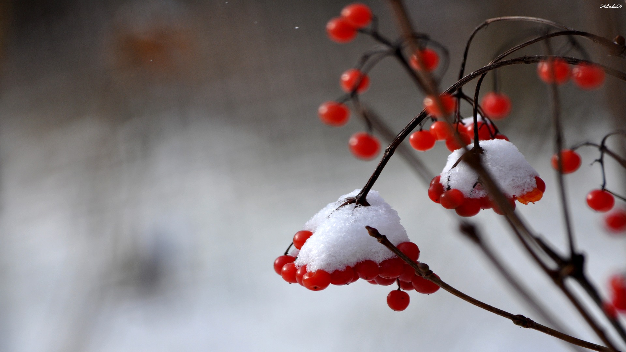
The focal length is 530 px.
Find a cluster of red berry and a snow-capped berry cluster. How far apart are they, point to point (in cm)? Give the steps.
Cluster of red berry: pixel (360, 271), depth ≈ 19.3 cm
Snow-capped berry cluster: pixel (353, 250), depth ≈ 19.6 cm
Offset in the image plane ≈ 0.8 cm
Depth offset = 19.6 - 19.3 = 0.3 cm
Straight-line distance = sqrt(offset in the image plane^2 + depth offset^2) = sqrt(0.8^2 + 0.3^2) = 0.9 cm
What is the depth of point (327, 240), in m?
0.197
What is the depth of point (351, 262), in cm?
19.5
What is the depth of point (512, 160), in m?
0.193
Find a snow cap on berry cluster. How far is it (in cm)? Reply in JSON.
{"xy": [349, 234], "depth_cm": 19.6}
